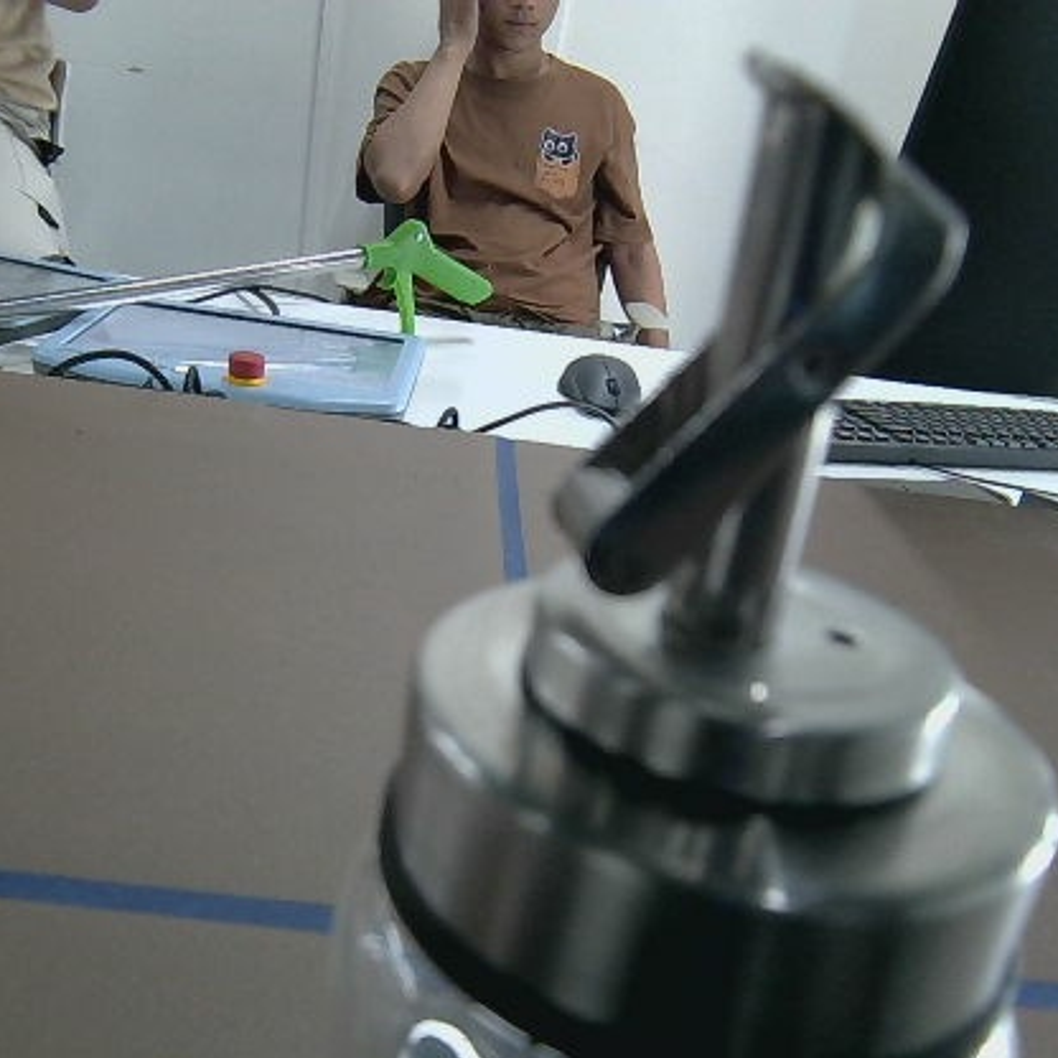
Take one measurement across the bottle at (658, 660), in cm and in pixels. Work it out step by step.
Actual size ≈ 4.7 cm
Edge pixels: (438, 622), (1012, 723)
Size in the image = √((1012 − 438)² + (723 − 622)²) = 583 px
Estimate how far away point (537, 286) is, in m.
2.00
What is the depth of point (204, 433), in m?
0.61
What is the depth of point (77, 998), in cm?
26.9
